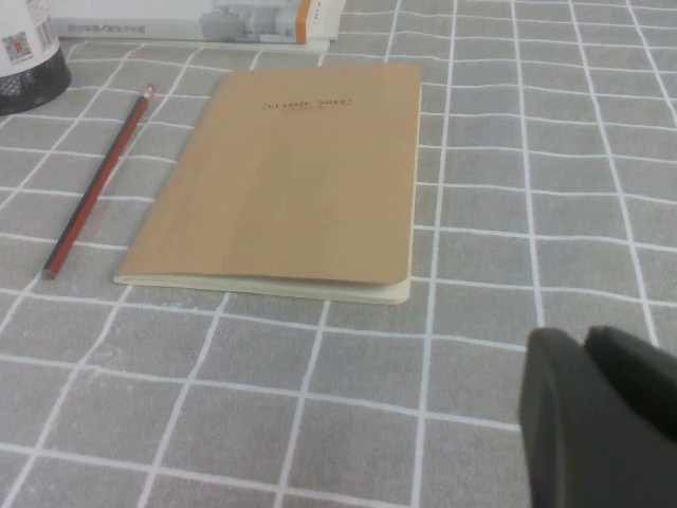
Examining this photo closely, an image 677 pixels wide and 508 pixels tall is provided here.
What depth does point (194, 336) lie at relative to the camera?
0.285 metres

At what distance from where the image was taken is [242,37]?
50.0 centimetres

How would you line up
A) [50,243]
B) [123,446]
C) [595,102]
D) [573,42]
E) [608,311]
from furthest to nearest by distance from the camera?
[573,42], [595,102], [50,243], [608,311], [123,446]

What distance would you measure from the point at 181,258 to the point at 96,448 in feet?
0.333

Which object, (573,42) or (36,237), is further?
(573,42)

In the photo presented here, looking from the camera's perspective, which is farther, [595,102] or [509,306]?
[595,102]

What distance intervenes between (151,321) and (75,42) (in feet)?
1.044

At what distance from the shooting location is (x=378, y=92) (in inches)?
16.58

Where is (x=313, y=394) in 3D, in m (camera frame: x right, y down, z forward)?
(-0.007, 0.054, 0.261)

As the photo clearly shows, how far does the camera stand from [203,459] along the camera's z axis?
241 millimetres

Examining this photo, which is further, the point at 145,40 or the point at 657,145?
the point at 145,40

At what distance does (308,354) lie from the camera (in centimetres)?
27.5

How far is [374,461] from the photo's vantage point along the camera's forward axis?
238mm

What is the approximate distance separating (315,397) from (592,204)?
18.8 cm

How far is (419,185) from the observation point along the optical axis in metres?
0.360

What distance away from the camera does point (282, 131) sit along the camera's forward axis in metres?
0.393

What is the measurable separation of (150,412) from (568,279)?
19.6 centimetres

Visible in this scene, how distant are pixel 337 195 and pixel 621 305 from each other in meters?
0.148

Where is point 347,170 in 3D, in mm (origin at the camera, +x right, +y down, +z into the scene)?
(10, -51, 359)

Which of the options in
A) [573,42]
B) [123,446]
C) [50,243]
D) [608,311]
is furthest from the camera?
[573,42]

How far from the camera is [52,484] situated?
0.237 meters

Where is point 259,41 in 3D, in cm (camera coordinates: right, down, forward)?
(-5.5, -17.1, 50.0)

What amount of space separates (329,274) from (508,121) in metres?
0.182
